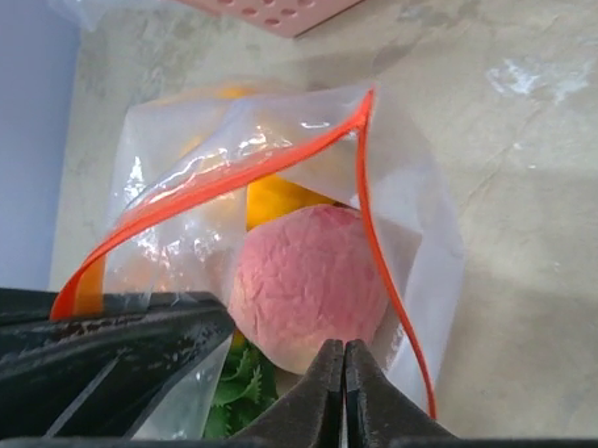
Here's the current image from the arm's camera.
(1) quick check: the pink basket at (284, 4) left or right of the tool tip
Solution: left
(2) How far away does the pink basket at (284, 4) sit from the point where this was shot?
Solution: 28 centimeters
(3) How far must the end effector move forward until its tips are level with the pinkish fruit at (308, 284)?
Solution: 6 centimeters
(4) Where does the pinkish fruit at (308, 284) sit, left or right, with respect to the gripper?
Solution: left
